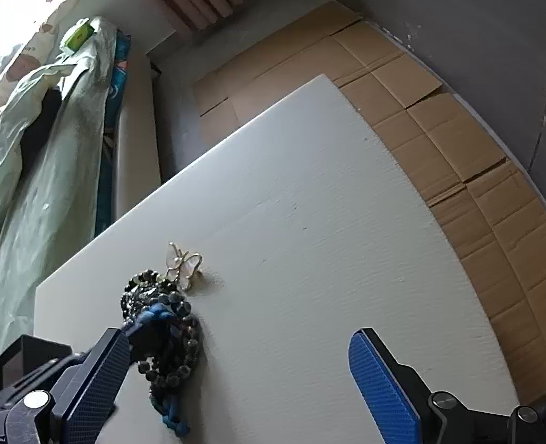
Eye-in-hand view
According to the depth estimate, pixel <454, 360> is 5.0 in from the camera.
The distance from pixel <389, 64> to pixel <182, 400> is 35.7 in.
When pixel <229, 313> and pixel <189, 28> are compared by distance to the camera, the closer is pixel <229, 313>.
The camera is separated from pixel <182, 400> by 7.4 in.
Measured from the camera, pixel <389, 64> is 31.2 in away.
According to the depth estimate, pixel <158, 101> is 51.7 in from the camera.
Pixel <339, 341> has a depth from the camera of 6.4 in.
